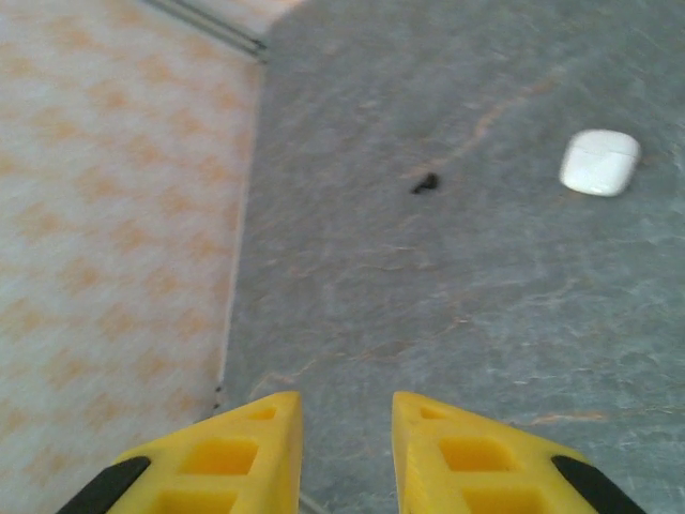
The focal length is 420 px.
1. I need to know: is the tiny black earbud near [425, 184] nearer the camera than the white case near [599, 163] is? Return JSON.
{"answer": false}
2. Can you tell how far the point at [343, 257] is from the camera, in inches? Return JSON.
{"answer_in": 20.4}
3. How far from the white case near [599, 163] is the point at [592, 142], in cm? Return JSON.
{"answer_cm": 1.7}
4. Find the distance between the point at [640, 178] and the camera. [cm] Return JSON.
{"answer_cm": 29.3}
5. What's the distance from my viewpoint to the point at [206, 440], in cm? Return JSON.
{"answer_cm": 7.0}
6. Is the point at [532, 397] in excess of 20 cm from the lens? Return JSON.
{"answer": true}
